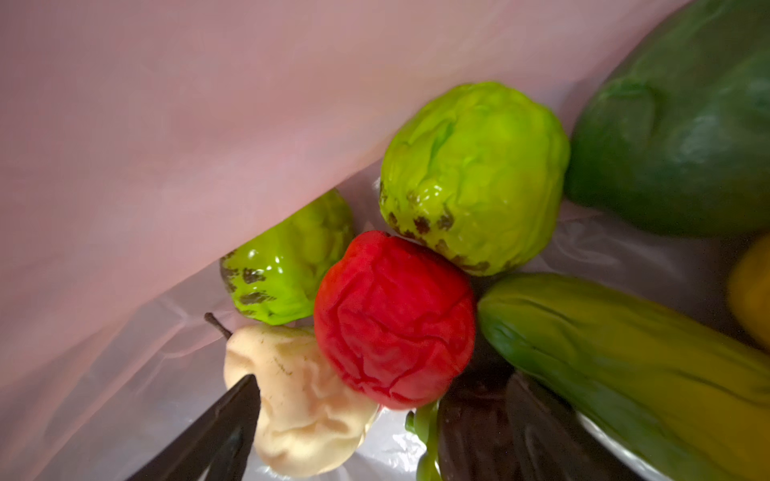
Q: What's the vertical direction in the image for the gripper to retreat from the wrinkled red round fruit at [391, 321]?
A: Down
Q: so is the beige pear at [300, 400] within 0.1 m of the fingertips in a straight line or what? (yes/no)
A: Yes
